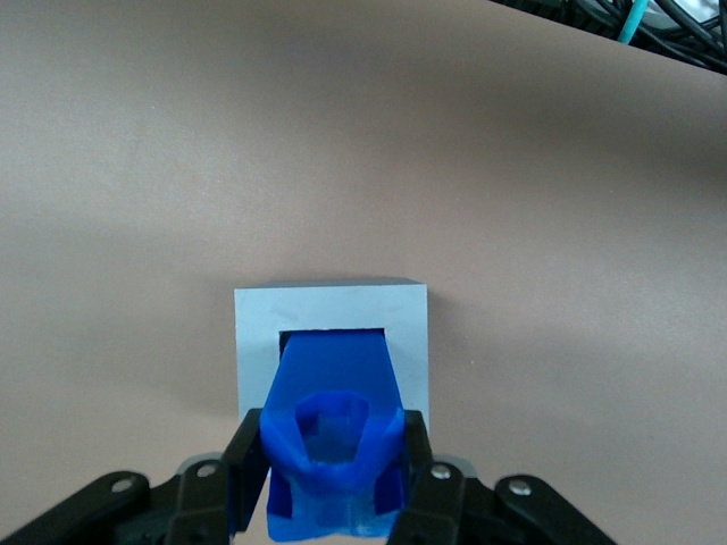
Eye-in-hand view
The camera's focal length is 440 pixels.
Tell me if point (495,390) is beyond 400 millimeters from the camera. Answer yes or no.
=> no
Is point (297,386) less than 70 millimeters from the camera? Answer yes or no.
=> no
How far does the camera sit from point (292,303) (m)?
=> 0.204 meters
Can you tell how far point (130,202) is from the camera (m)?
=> 0.278 meters
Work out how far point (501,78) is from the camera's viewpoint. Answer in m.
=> 0.285 meters
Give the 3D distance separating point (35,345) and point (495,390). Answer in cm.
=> 30.0 centimeters
